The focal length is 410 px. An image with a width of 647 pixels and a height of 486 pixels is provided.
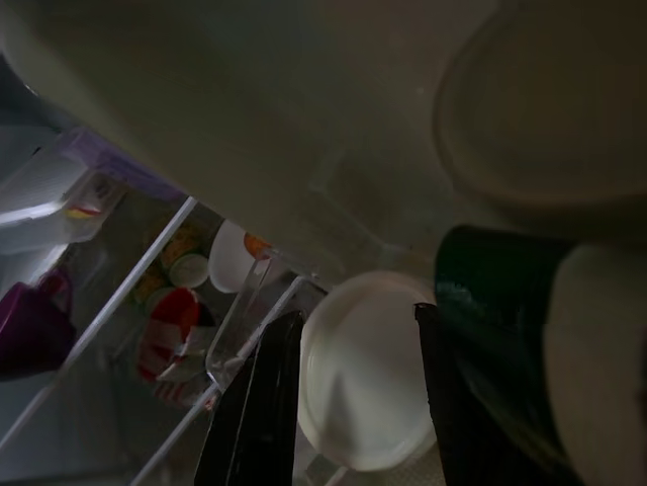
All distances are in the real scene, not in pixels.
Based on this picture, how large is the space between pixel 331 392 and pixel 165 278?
0.520 m

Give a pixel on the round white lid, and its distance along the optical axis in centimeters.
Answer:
(369, 380), 11.7 centimeters

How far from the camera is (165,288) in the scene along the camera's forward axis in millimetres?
573

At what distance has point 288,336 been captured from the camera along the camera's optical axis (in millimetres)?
92

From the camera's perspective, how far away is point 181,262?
1.917 feet

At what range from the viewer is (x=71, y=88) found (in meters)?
0.124

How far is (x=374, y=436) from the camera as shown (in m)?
0.111

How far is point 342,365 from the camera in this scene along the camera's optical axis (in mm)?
121

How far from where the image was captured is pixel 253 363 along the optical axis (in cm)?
8.2

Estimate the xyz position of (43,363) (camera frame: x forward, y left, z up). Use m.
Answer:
(0.386, 0.264, -0.119)

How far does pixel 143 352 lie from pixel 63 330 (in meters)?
0.151

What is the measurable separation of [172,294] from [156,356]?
8.3 cm

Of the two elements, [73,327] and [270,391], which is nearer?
[270,391]

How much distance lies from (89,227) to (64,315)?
9.2 centimetres

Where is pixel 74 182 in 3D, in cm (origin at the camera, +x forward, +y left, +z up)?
(36.9, 22.5, 5.0)

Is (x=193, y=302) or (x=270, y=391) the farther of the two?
(x=193, y=302)

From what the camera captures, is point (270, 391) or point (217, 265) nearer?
point (270, 391)

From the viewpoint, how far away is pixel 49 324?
1.268 ft
